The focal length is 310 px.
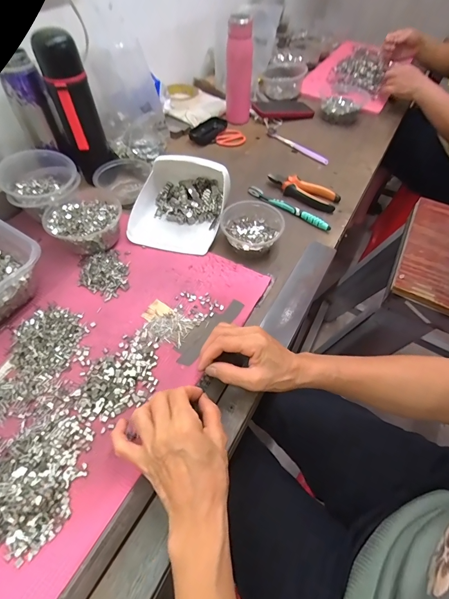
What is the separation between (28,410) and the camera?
38.8 centimetres

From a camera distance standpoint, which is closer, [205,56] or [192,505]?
[192,505]

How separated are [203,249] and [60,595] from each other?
425 millimetres

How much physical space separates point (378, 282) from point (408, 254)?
1.131ft

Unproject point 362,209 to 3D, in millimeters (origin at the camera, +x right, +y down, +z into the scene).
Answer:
(582, -385, 1273)

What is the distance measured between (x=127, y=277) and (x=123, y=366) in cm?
14.9

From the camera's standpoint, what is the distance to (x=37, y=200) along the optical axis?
1.685ft

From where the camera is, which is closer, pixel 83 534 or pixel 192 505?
pixel 192 505

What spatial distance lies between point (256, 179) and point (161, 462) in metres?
0.541

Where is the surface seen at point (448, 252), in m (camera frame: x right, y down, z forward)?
(0.445, -0.096, 0.599)

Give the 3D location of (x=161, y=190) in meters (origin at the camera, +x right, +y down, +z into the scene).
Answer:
(-0.122, -0.217, 0.607)

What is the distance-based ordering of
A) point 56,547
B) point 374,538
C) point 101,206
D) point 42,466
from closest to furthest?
point 56,547, point 42,466, point 374,538, point 101,206

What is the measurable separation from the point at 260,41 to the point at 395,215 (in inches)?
29.66

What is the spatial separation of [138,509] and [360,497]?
0.365m

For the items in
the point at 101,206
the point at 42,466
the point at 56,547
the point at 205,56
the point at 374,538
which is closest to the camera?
the point at 56,547

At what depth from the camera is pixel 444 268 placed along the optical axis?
1.879 feet

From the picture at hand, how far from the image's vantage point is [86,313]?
464mm

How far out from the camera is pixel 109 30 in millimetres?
668

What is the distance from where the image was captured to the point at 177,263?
0.516m

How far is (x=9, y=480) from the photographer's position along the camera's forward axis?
0.343m

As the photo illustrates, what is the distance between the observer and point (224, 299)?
0.476 meters

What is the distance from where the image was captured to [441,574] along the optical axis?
278mm

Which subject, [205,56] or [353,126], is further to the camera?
[205,56]
